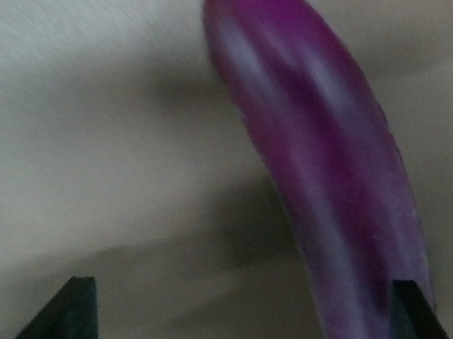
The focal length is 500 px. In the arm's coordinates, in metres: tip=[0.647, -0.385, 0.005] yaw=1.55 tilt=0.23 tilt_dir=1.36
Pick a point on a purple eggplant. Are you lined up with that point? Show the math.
Purple eggplant: pixel (305, 102)
Spot straight below the gripper: (239, 270)
Gap right in the image ~ 0.018 m
Gap up in the image ~ 0.063 m
Image right, in the arm's axes = (cos(yaw), sin(yaw)) = (cos(1.55), sin(1.55)) = (0.021, 1.000)
Image up, in the arm's axes = (-sin(yaw), cos(yaw)) = (-1.000, 0.021)
Move = gap right * image right + gap up * image up = 0.018 * (0.021, 1.000) + 0.063 * (-1.000, 0.021) = (-0.063, 0.019) m
Goal = tip + move = (0.647, -0.385) + (-0.063, 0.019) = (0.584, -0.366) m
Distance to move = sqrt((-0.063)**2 + 0.019**2) = 0.066 m
Lined up (within 0.02 m)? 0.066 >= 0.02, so no
